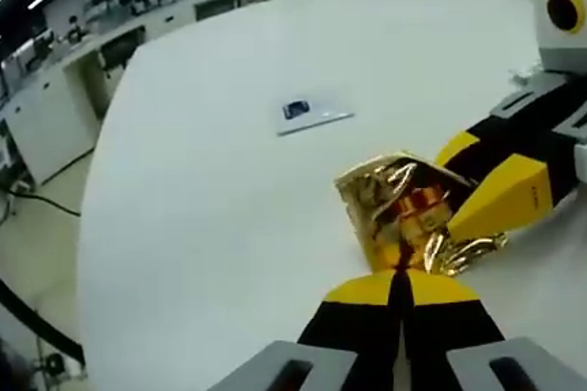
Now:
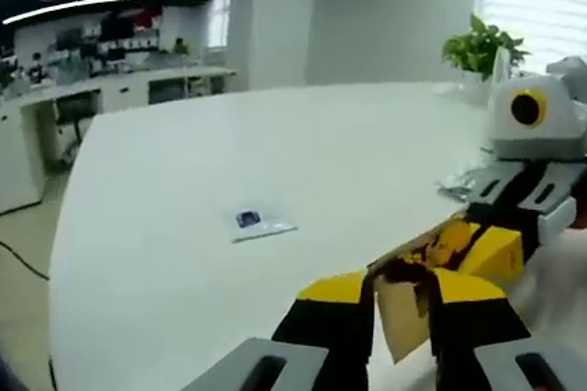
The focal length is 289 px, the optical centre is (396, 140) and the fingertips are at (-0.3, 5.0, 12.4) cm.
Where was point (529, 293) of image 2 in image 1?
[575, 231]
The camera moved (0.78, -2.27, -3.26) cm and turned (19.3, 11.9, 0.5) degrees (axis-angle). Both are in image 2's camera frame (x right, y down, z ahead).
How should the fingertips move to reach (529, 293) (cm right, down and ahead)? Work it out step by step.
In image 1: (575, 231)
Lens distortion: too large to triangulate
Depth by eye ≈ 18.5 cm
Right of the camera ≈ 10.3 cm
Down from the camera ≈ 11.9 cm
From the fingertips = (right, down, depth) - fingertips = (10.3, 11.9, 18.5) - (-0.3, 5.0, 12.4) = (10.6, 6.9, 6.1) cm
Between the fingers? no
